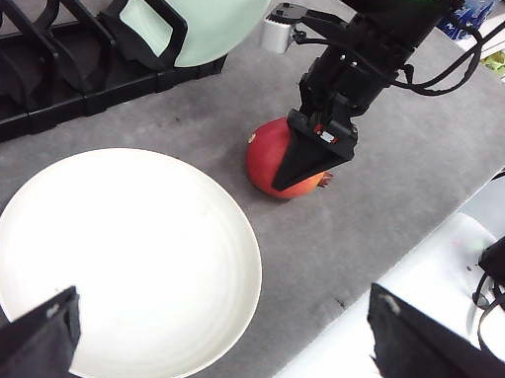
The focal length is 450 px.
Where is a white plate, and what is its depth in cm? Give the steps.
Location: (127, 225)
Endpoints: (29, 179), (227, 349)
Apparent size = √((227 − 29)² + (349 − 179)²) = 261 px
Real size ≈ 20.3 cm
Depth = focal length × real size / apparent size = 450 × 20.3 / 261 = 35.0 cm
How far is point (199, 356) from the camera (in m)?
0.327
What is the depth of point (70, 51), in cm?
48.5
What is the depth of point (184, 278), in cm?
37.1
